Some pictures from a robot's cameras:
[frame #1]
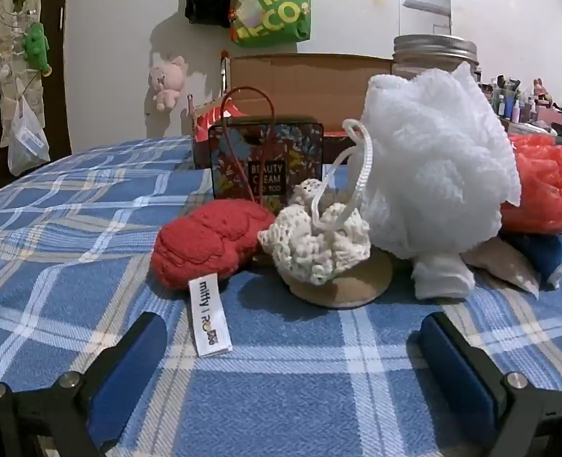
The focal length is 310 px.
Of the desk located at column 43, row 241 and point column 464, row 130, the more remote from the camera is the desk located at column 43, row 241.
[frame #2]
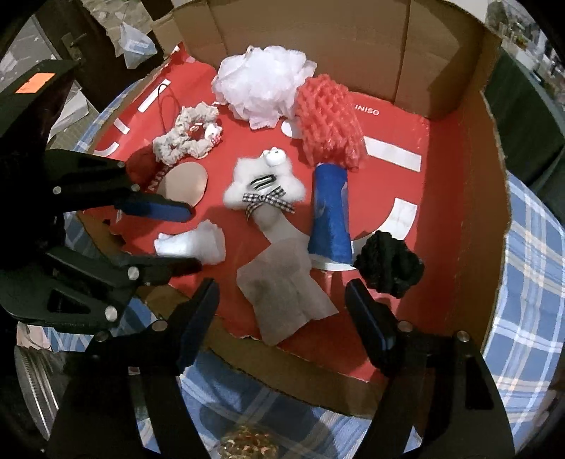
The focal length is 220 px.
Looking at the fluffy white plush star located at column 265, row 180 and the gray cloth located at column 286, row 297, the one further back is the fluffy white plush star.
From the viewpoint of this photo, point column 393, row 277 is 4.3 inches away.
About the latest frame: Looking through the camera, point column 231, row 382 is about 4.8 inches away.
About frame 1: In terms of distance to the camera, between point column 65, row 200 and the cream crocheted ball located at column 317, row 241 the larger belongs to point column 65, row 200.
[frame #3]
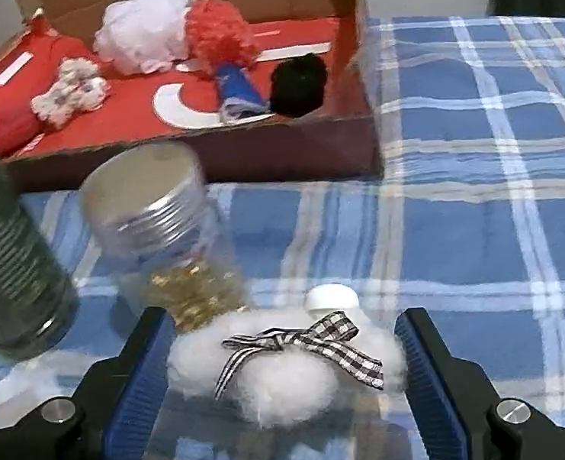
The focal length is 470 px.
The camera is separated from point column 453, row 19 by 15.0 inches.
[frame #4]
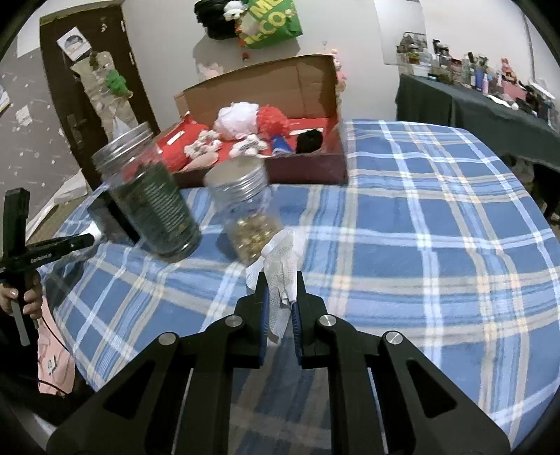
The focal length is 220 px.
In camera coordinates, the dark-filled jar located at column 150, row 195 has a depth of 5.9 inches.
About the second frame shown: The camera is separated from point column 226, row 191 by 6.4 inches.
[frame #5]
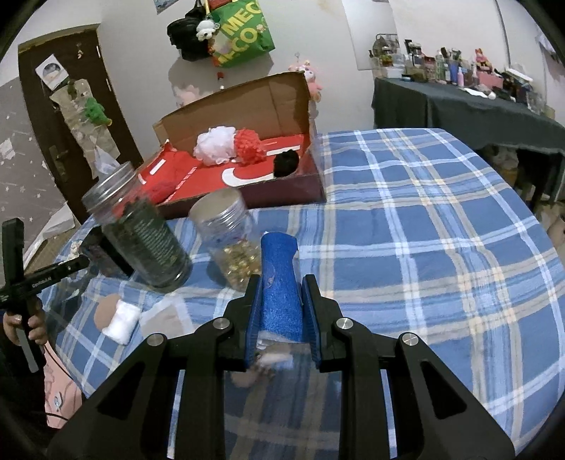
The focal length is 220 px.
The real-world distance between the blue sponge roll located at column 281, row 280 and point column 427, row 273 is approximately 4.6 inches.
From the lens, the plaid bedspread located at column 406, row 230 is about 7.1 inches away.
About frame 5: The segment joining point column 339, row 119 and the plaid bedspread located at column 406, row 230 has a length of 49.1 inches.
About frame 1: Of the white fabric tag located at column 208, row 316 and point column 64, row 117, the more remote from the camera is point column 64, row 117.
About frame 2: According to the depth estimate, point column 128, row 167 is 7.0 inches from the camera.
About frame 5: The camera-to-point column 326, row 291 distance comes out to 6.2 inches.
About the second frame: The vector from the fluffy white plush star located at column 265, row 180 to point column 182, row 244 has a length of 3.0 inches.
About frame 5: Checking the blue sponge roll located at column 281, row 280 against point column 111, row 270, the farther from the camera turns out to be point column 111, row 270.
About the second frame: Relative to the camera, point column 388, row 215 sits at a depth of 5.9 inches.
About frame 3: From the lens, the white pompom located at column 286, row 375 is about 4.0 inches away.
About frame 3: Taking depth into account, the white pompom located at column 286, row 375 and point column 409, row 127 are 7.9 inches apart.
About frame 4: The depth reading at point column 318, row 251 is 6.6 inches.
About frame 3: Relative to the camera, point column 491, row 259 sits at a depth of 7.2 inches.
